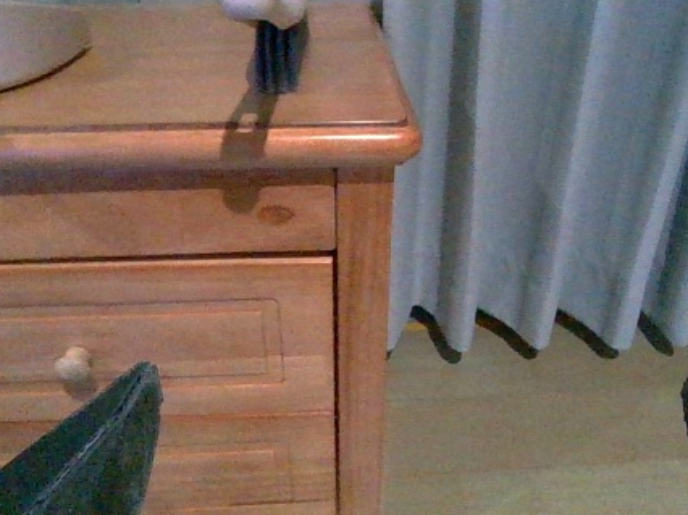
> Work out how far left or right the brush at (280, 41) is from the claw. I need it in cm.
Left 6.8 cm
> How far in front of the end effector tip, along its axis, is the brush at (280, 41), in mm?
381 mm
